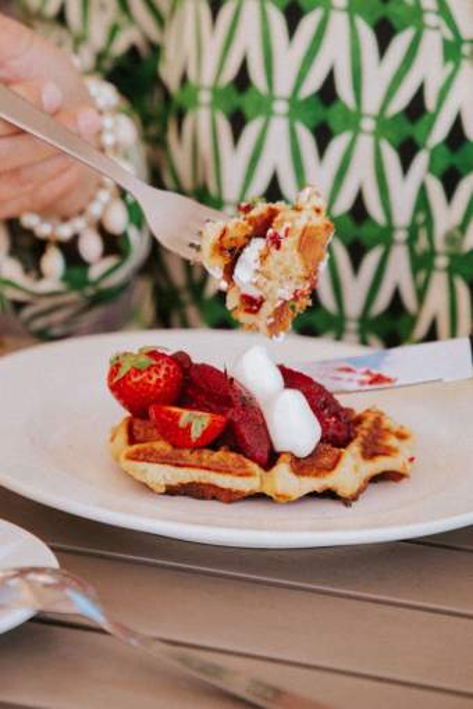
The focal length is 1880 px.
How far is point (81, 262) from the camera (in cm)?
98.4
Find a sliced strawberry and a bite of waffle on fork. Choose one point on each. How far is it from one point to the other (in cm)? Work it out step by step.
Sliced strawberry: pixel (187, 426), depth ≈ 69.9 cm
Bite of waffle on fork: pixel (269, 259), depth ≈ 71.2 cm
Offset in the image plane ≈ 7.0 cm
Depth offset = 71.2 - 69.9 = 1.3 cm
Distance = √(offset in the image plane² + depth offset²) = √(7.0² + 1.3²) = 7.1 cm
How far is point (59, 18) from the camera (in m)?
1.050
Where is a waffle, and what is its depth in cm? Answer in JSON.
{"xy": [274, 481], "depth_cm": 68.4}
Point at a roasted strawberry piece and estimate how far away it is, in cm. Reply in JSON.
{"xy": [231, 406], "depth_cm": 71.1}
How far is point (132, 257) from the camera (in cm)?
99.4
